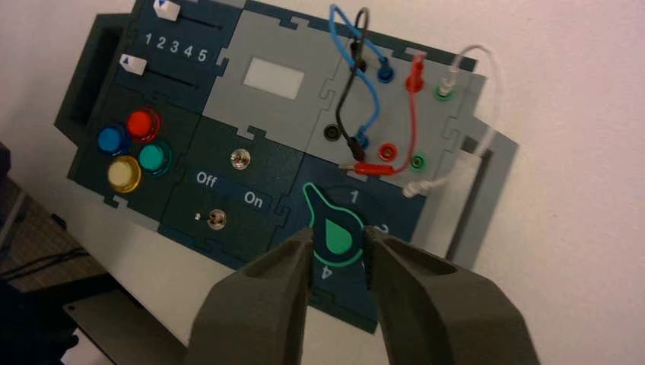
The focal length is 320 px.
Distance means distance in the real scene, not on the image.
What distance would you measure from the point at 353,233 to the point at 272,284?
14.8 cm

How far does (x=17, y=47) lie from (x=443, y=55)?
21.79 inches

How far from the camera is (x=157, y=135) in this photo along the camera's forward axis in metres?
0.286

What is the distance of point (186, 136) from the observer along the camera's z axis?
28.1 centimetres

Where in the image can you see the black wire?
[349, 84]

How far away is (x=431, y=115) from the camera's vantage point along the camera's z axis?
0.243 m

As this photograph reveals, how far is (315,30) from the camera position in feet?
0.876

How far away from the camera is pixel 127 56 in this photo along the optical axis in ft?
0.928

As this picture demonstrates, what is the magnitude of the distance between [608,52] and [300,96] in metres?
0.293

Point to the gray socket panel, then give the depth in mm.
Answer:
[396, 99], 249 mm

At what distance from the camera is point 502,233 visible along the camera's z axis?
12.04 inches

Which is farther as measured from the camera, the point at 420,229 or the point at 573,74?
the point at 573,74

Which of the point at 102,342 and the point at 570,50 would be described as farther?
the point at 102,342

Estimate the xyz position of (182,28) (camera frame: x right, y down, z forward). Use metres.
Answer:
(-0.126, -0.138, 0.291)

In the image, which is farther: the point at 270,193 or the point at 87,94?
the point at 87,94

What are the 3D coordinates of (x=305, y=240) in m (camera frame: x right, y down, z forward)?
(-0.006, 0.022, 0.119)

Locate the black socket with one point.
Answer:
(332, 133)

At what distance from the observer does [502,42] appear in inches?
12.63

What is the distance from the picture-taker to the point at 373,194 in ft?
0.808

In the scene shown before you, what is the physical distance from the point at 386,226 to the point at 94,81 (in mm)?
310
